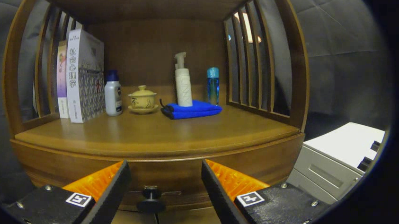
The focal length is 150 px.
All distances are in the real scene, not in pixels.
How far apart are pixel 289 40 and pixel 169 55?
1.394ft

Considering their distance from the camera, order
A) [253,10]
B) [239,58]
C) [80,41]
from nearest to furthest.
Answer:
[80,41]
[253,10]
[239,58]

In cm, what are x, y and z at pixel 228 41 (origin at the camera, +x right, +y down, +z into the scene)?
(12.5, -30.0, 52.8)

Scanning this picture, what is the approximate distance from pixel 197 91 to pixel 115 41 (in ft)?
1.272

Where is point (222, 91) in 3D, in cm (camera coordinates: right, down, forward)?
(9.1, -9.3, 60.4)

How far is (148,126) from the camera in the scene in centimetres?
28.8

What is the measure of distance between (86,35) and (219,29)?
0.509m

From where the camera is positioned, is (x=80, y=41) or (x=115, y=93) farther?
(x=115, y=93)

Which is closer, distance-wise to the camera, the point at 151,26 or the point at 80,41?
the point at 80,41

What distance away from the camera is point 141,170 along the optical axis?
0.158 meters

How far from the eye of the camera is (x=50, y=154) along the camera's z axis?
12.7cm

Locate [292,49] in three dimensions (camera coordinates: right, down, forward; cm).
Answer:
(18.0, -12.2, 22.5)

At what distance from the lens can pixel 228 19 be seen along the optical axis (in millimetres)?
504

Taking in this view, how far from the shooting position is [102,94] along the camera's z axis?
1.420ft

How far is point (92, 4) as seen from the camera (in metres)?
0.270

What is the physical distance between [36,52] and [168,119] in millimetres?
400

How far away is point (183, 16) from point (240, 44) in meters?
0.253

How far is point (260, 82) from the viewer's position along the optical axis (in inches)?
15.24

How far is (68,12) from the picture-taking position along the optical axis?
256mm

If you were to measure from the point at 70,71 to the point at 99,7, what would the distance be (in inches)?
10.86

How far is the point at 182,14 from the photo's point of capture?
0.470m

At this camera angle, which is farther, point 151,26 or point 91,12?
point 151,26

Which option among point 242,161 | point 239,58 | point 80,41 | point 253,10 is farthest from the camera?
point 239,58
